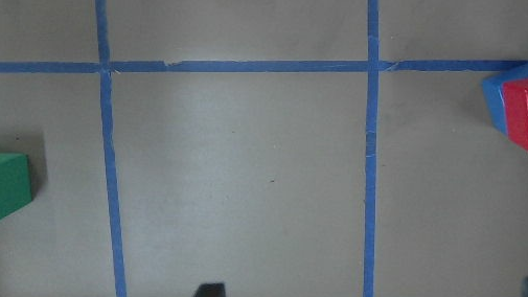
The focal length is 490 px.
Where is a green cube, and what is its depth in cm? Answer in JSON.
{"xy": [15, 197], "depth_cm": 44.0}
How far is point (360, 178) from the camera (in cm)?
46.1
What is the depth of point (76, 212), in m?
0.468
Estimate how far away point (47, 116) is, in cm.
45.2
